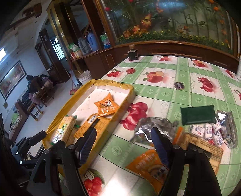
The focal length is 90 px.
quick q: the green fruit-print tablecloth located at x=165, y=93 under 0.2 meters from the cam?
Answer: no
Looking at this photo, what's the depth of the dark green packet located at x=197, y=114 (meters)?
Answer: About 0.157 meters from the camera.
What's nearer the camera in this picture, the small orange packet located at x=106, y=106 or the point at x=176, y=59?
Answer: Pretty sure it's the small orange packet located at x=106, y=106.
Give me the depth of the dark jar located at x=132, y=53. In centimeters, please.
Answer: I'd say 46.7 centimeters.
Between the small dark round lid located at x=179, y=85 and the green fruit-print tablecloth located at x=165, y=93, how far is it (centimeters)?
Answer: Around 6.0 centimeters.
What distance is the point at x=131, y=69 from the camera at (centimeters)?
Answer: Around 38.9 centimeters.
